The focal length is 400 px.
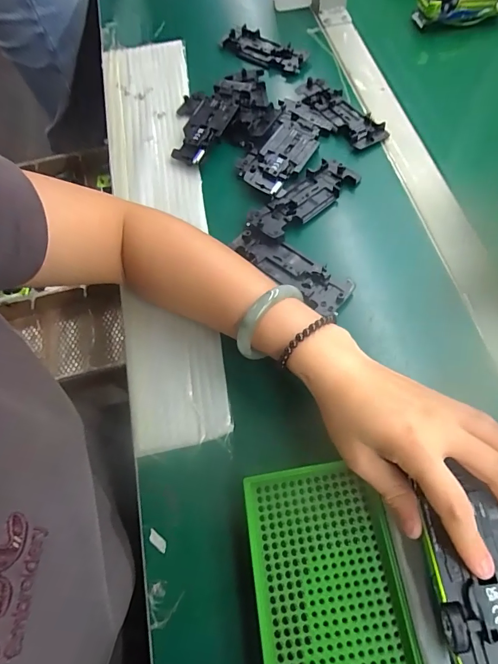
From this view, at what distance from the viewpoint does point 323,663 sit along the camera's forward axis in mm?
236

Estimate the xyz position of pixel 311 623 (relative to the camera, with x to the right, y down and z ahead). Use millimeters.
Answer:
(41, 183, 246)

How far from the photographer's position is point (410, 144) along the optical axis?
0.417 metres

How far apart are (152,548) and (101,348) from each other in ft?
1.323

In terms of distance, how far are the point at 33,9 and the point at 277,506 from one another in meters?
0.855

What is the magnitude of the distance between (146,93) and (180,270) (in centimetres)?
32.5

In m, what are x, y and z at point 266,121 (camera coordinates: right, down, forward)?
(0.022, -0.231, 0.437)

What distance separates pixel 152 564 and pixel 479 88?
68.0 centimetres

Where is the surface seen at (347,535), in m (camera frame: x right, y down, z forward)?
(0.068, 0.137, 0.262)

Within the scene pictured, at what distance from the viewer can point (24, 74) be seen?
796 mm

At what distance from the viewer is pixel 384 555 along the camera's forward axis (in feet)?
0.832

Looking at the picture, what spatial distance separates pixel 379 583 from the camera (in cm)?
24.9

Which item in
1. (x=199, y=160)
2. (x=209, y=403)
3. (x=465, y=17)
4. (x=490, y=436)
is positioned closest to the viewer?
(x=490, y=436)

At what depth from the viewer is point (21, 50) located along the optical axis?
0.741m

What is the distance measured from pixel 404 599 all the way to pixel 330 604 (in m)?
0.046

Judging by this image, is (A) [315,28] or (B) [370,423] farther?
(A) [315,28]

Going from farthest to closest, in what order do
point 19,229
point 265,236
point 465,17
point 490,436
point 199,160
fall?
point 465,17 > point 199,160 > point 265,236 > point 19,229 > point 490,436

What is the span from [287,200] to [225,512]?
290 millimetres

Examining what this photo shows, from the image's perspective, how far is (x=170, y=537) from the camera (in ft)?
0.953

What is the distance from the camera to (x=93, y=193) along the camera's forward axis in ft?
1.061

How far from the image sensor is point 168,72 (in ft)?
1.769

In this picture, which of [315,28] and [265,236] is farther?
[315,28]

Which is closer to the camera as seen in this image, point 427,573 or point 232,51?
point 427,573
